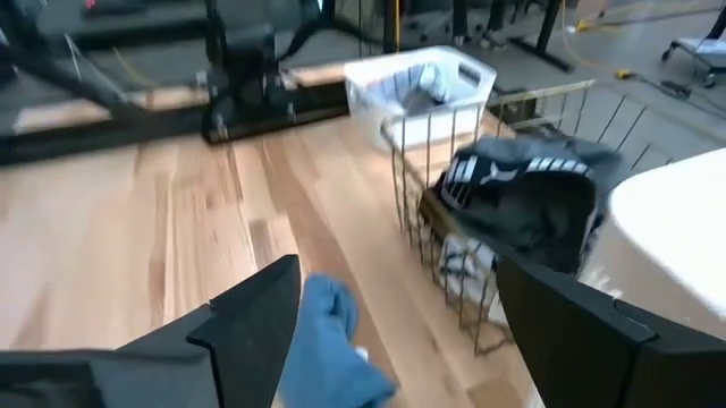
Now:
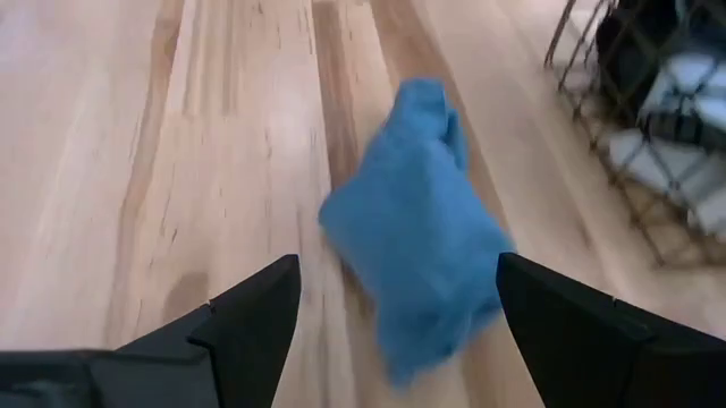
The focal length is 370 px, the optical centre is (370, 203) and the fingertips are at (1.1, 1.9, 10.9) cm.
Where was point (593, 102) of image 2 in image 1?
[433, 250]
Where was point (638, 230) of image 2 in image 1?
[465, 332]
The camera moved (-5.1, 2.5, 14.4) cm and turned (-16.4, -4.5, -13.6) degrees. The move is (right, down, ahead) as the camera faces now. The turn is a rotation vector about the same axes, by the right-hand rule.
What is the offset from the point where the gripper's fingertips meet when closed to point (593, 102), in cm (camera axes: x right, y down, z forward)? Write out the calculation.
Match in image 1: (433, 250)
Lens distortion: small
Without the rotation = (433, 250) rotated by (16.4, 4.5, 13.6) degrees = (463, 162)
Parallax in x = 463 - 593 = -130 px
Pixels from centre = 463 - 370 = 93 px
Depth = (focal length * move right - pixels from centre * move ahead) / parallax = (370 * (-5.1) - 93 * 14.4) / (-130) = (-1887 - 1339.2) / (-130) = -3226.2 / (-130) = 24.8 cm
Right of the camera ~ 15.1 cm
Down from the camera ~ -6.8 cm
Offset = (right, down, depth) - fingertips = (15.1, -6.8, 24.8) - (1.1, 1.9, 10.9) = (14.0, -8.7, 13.9) cm
Between the fingers? no
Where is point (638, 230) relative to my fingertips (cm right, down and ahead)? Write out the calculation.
Match in image 1: (465, 332)
Lens distortion: small
Without the rotation = (465, 332) rotated by (16.4, 4.5, 13.6) degrees = (470, 244)
Parallax in x = 470 - 638 = -168 px
Pixels from centre = 470 - 370 = 100 px
Depth = (focal length * move right - pixels from centre * move ahead) / parallax = (370 * (-5.1) - 100 * 14.4) / (-168) = (-1887 - 1440) / (-168) = -3327 / (-168) = 19.8 cm
Right of the camera ~ 14.5 cm
Down from the camera ~ 1.5 cm
Offset = (right, down, depth) - fingertips = (14.5, 1.5, 19.8) - (1.1, 1.9, 10.9) = (13.4, -0.4, 8.9) cm
Between the fingers? no
